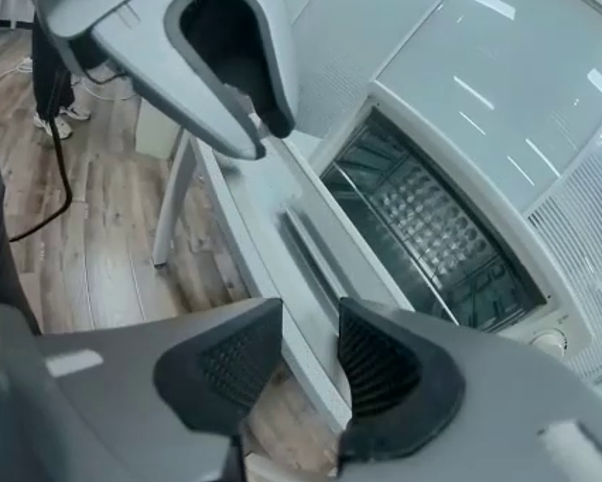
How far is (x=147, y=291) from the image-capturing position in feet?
2.732

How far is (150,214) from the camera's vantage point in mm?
997

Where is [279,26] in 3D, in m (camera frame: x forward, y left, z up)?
(0.081, 0.014, 0.116)

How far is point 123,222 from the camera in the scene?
2.920ft

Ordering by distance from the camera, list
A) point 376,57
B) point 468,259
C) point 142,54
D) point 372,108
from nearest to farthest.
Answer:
point 142,54, point 372,108, point 468,259, point 376,57

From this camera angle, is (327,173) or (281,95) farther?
(327,173)

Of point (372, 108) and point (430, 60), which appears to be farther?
point (430, 60)

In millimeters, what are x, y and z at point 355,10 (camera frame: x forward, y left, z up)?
(906, -367, 1550)

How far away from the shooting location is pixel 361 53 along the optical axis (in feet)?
3.223

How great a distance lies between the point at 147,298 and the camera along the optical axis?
819 millimetres

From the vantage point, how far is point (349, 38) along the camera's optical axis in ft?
3.280

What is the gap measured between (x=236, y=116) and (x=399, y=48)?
1.381 meters

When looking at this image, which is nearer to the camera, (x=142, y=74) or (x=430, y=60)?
(x=142, y=74)

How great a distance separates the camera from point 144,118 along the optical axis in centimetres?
96.4

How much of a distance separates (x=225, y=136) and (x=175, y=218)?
0.744m

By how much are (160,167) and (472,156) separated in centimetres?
173.7

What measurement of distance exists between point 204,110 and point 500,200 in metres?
0.257

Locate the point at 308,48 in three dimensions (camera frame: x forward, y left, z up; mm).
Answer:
(1230, -46, 1468)

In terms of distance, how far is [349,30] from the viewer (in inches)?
38.57

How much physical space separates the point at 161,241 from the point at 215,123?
2.883ft

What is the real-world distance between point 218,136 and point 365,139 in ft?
0.890

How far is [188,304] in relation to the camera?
0.912m

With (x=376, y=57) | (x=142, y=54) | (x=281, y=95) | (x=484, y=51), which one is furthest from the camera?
(x=376, y=57)
